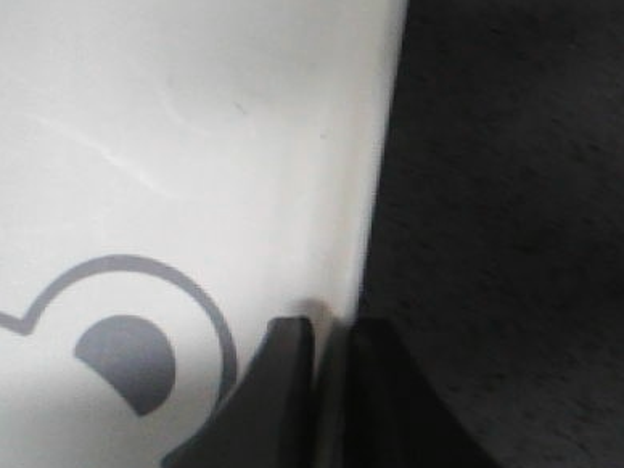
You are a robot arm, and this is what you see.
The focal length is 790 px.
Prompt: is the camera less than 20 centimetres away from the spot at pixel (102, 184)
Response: Yes

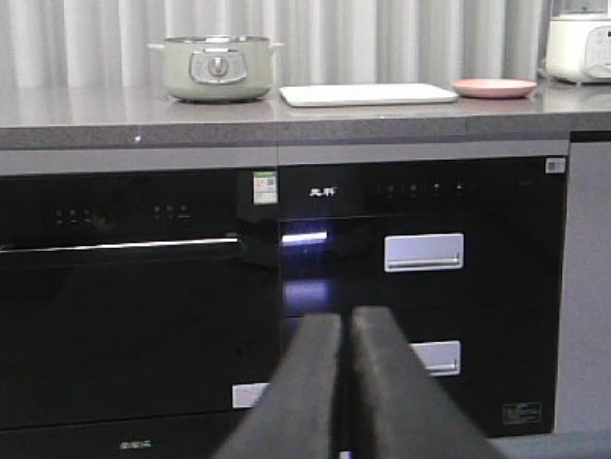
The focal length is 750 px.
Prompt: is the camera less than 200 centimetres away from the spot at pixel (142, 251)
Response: Yes

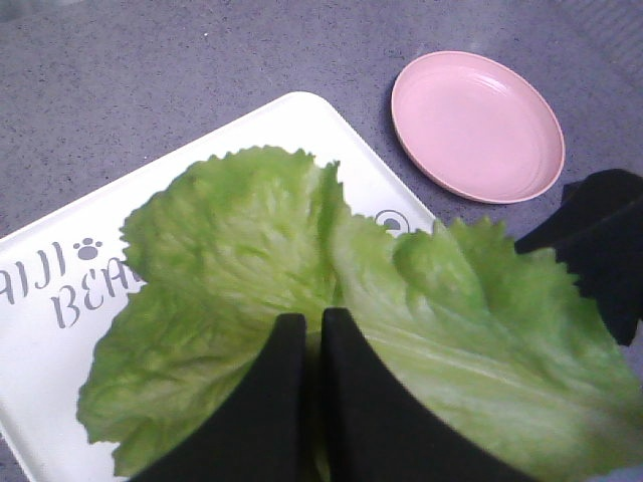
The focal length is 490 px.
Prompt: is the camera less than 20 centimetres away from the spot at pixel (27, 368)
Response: No

